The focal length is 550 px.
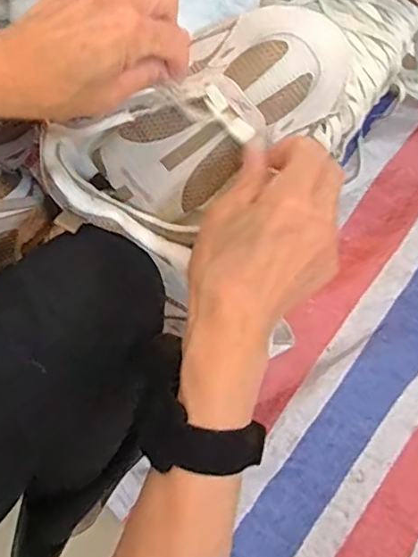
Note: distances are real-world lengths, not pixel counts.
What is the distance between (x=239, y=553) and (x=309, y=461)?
0.138 m

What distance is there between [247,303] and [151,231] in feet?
0.386

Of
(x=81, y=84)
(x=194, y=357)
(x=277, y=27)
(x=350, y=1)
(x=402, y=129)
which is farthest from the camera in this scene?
(x=402, y=129)

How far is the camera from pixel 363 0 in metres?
0.450

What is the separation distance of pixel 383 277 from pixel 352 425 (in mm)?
198

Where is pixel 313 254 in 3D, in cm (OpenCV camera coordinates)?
(5.6, -1.6, 31.0)

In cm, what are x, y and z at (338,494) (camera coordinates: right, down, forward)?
(16.1, 26.2, 80.3)

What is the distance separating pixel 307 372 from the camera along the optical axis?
79.3 cm

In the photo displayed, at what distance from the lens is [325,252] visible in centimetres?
31.5

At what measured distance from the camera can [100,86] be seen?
28.4 centimetres

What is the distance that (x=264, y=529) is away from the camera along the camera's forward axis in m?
0.783

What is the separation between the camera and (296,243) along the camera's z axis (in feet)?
0.998

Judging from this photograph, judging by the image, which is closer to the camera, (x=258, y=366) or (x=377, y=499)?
(x=258, y=366)

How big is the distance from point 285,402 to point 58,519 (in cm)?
33.1

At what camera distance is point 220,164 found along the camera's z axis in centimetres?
38.4

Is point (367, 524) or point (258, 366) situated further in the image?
point (367, 524)

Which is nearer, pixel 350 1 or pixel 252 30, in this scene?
pixel 252 30

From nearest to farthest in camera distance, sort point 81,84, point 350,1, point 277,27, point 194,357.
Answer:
point 81,84 → point 194,357 → point 277,27 → point 350,1

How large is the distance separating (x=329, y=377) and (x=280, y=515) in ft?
0.590

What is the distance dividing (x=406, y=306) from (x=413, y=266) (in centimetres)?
5.6

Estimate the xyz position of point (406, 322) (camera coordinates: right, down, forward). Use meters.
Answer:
(0.262, 0.049, 0.798)

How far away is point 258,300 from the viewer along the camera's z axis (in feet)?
1.017

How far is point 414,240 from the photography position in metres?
0.811
